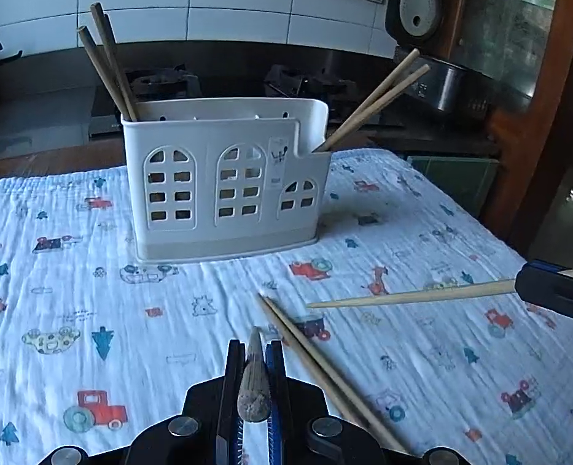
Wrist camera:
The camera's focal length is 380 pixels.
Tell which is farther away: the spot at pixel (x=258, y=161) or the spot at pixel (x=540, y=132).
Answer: The spot at pixel (x=540, y=132)
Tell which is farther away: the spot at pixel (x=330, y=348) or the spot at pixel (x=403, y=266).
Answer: The spot at pixel (x=403, y=266)
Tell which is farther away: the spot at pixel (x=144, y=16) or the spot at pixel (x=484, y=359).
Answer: The spot at pixel (x=144, y=16)
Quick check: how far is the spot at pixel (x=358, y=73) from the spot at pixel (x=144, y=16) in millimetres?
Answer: Roughly 760 millimetres
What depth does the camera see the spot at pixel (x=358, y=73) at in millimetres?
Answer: Roughly 1280 millimetres
